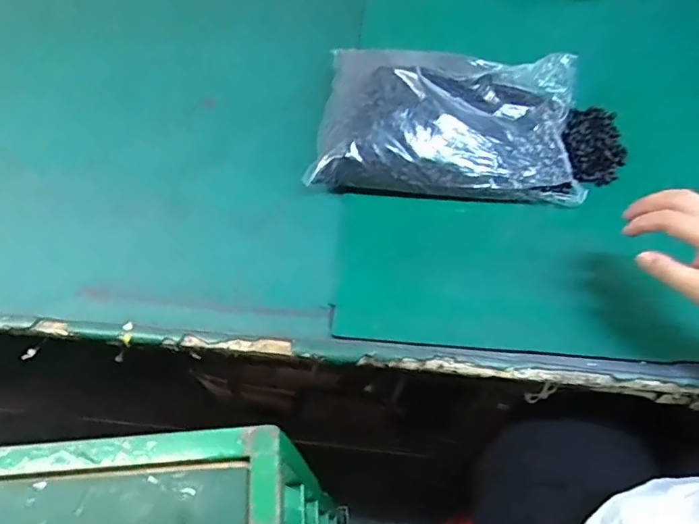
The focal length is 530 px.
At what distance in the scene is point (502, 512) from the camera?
55.4 cm

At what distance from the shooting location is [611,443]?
574 mm

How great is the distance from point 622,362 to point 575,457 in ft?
0.42

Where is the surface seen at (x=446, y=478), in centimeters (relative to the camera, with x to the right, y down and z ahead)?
(17.5, 39.1, 95.2)

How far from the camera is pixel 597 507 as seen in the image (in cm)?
52.3

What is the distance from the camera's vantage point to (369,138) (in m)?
0.58

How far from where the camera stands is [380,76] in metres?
0.60

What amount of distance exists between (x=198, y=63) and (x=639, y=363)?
725 millimetres

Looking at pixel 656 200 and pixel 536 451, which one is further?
pixel 536 451

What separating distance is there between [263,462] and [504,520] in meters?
0.32

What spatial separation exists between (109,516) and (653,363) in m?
0.48

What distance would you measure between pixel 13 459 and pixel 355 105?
0.46 metres

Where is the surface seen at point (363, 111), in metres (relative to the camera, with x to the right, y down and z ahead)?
(0.016, -0.169, 0.592)

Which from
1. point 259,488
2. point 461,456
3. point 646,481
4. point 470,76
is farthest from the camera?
point 461,456

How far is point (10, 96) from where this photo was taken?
2.595ft

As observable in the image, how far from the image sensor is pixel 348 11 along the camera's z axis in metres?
0.87

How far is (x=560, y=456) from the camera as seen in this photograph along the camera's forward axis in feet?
1.86

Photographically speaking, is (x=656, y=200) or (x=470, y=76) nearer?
(x=656, y=200)

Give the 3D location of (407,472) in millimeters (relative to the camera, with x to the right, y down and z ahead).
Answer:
(106, 386, 966)

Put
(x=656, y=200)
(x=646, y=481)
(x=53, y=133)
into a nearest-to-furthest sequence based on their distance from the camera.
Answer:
(x=656, y=200)
(x=646, y=481)
(x=53, y=133)

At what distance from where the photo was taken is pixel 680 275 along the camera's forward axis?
429 mm

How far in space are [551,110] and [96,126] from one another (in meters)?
0.65

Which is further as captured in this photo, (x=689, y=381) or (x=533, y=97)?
(x=533, y=97)
